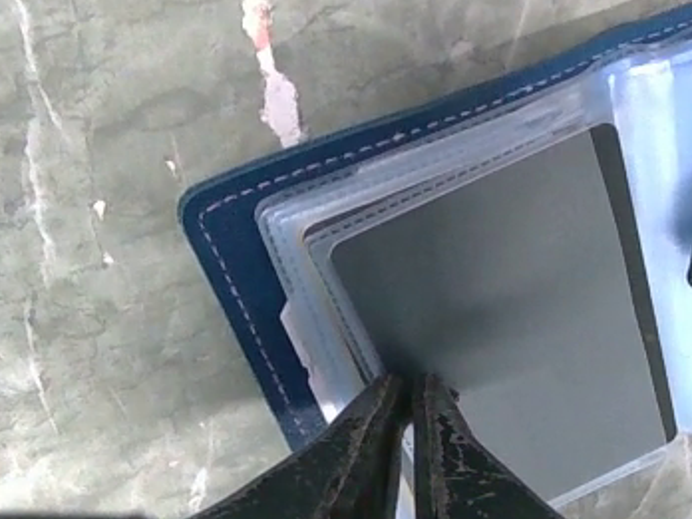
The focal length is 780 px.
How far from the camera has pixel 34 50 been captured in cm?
12.1

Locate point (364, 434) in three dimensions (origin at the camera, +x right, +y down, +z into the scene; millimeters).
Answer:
(3, 24, 108)

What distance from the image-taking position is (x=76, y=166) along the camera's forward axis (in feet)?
0.423

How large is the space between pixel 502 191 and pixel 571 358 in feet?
0.136

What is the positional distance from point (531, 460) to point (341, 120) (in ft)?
0.272

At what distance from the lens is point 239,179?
5.26 inches

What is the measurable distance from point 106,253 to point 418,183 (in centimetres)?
5.4

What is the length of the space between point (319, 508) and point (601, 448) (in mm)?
103

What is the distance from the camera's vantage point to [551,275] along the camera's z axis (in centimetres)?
14.2

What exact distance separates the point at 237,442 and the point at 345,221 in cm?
5.5

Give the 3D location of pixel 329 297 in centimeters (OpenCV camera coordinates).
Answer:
(-0.3, 0.7, 13.8)

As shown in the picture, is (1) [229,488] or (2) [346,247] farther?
(1) [229,488]

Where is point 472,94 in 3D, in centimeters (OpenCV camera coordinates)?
(2.2, -2.9, 13.6)

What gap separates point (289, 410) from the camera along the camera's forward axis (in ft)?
0.502

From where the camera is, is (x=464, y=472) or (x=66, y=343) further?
(x=66, y=343)

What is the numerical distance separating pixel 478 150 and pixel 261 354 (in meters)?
0.054

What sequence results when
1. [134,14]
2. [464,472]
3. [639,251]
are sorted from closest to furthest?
[464,472], [134,14], [639,251]

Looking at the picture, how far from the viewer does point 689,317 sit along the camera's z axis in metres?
0.157

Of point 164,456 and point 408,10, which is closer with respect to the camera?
point 408,10

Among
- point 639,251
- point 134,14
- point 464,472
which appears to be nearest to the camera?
point 464,472

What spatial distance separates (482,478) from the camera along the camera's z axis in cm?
9.0

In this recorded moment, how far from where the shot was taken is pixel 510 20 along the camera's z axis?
0.136 meters

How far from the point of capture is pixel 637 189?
0.465 feet
